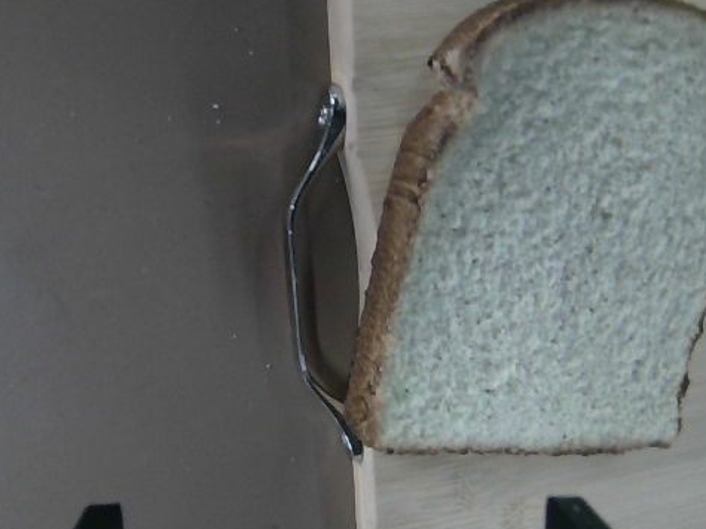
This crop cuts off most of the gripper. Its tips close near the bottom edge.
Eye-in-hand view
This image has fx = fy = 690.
The fingertips will meet the dark brown crust seen at column 425, row 140 after a gripper-frame move of 2.6 centimeters to the right, 8.8 centimeters up and 2.9 centimeters forward.
